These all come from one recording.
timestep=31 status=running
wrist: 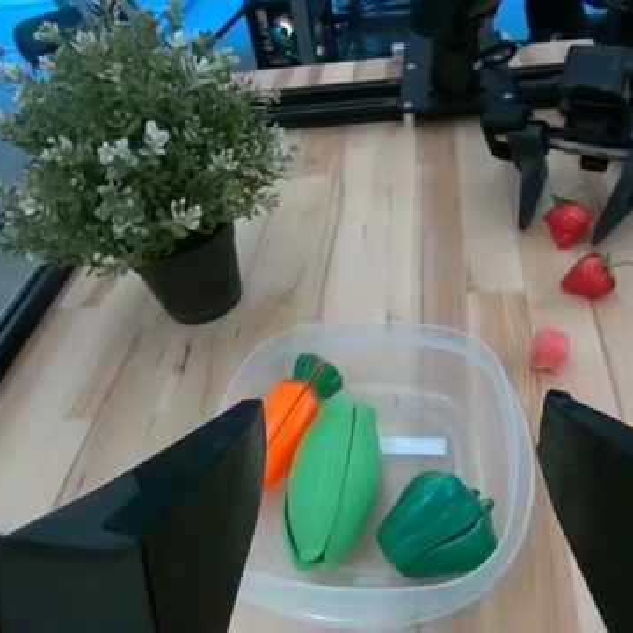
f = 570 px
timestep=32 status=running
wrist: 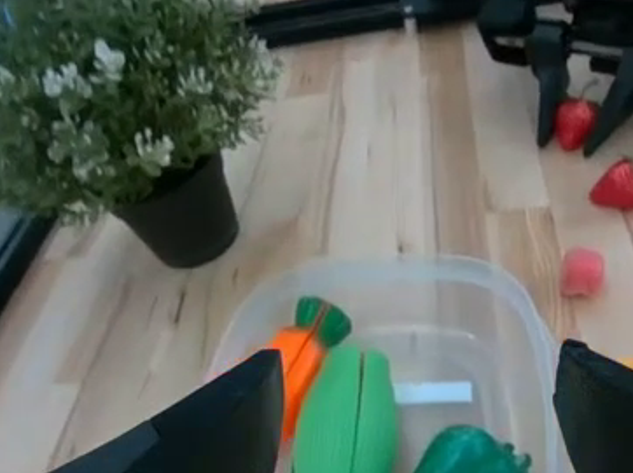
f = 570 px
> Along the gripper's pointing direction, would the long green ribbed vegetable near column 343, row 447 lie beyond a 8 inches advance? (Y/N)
N
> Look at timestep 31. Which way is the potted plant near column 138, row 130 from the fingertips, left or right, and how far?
5.2 inches left
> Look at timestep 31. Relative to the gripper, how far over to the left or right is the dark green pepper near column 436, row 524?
1.3 inches right
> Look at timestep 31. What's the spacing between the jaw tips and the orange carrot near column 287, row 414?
Approximately 8.9 inches
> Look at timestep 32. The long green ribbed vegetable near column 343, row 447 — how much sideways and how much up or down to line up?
0.7 inches left and 4.0 inches down
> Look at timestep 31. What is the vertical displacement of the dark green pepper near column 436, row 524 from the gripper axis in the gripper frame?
5.0 inches down
